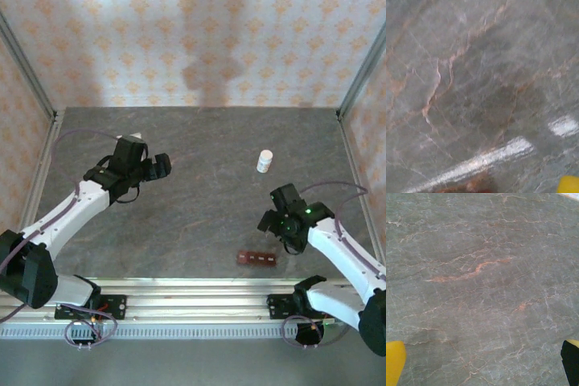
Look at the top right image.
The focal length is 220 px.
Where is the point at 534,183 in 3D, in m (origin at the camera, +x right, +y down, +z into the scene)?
(0.037, 0.062, 0.162)

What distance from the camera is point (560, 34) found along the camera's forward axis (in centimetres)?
14.4

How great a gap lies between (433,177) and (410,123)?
4.5cm

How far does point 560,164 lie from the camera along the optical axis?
0.523 feet

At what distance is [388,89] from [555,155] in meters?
0.125

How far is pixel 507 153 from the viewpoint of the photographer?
159mm

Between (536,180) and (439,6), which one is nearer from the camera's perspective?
(439,6)

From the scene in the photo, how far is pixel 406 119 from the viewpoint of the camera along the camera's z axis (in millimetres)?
155

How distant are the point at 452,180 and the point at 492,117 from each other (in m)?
0.057

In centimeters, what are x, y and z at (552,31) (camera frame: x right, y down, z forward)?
(4.2, -4.0, 14.4)

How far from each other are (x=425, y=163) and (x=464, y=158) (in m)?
0.031

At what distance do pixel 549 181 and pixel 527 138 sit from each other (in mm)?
36

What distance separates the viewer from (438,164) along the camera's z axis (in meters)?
0.161

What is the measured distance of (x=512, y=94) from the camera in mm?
151

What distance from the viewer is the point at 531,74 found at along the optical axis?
0.487 feet

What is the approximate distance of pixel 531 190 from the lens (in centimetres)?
16.3

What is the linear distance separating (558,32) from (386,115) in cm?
12.8

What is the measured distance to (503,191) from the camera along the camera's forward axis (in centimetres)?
16.4

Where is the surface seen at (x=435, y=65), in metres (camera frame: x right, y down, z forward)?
(-0.032, -0.021, 0.148)
